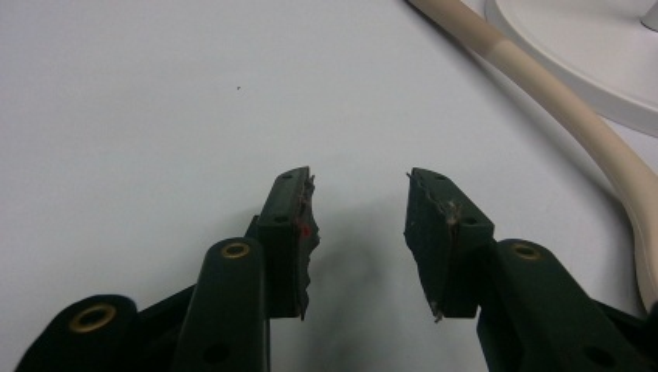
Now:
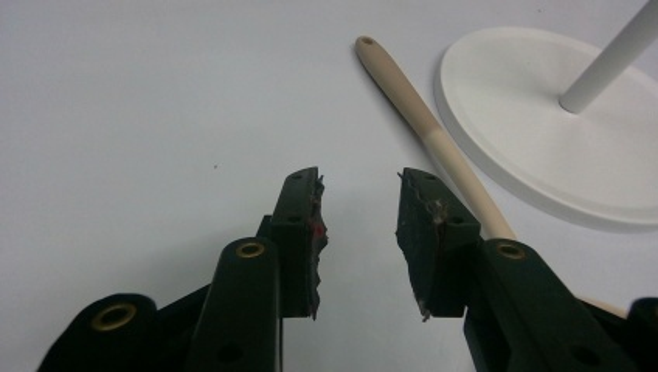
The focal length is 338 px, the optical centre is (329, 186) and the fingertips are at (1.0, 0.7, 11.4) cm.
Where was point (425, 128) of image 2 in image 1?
[486, 41]
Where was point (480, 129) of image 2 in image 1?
[551, 47]
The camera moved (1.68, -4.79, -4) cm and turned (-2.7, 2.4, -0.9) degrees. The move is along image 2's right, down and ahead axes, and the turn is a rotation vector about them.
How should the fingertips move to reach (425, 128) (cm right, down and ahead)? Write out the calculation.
In image 1: (486, 41)
Lens distortion: small
With the camera's turn undone = (486, 41) rotated by (2.7, -2.4, 0.9) degrees = (475, 27)
Disparity in y = 27 - 128 = -101 px
Pixels from centre = 27 - 186 = -159 px
Depth = (focal length * move down - pixels from centre * move ahead) / disparity = (338 * (-4.79) - (-159) * (-4)) / (-101) = (-1619.02 - 636) / (-101) = -2255.02 / (-101) = 22.3 cm
Right of the camera = (x - centre x) * depth / focal length = (425 - 329) * 22.3 / 338 = 6.3 cm
Down from the camera = (y - centre y) * depth / focal length = (128 - 186) * 22.3 / 338 = -3.8 cm
Offset = (right, down, depth) - fingertips = (6.3, -3.8, 22.3) - (1.0, 0.7, 11.4) = (5.3, -4.5, 10.9) cm
Between the fingers? no
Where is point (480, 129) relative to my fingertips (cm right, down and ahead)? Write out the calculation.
In image 1: (551, 47)
Lens distortion: small
With the camera's turn undone = (551, 47) rotated by (2.7, -2.4, 0.9) degrees = (538, 35)
Disparity in y = 35 - 129 = -94 px
Pixels from centre = 35 - 186 = -151 px
Depth = (focal length * move down - pixels from centre * move ahead) / disparity = (338 * (-4.79) - (-151) * (-4)) / (-94) = (-1619.02 - 604) / (-94) = -2223.02 / (-94) = 23.6 cm
Right of the camera = (x - centre x) * depth / focal length = (480 - 329) * 23.6 / 338 = 10.5 cm
Down from the camera = (y - centre y) * depth / focal length = (129 - 186) * 23.6 / 338 = -4.0 cm
Offset = (right, down, depth) - fingertips = (10.5, -4.0, 23.6) - (1.0, 0.7, 11.4) = (9.5, -4.7, 12.2) cm
Between the fingers? no
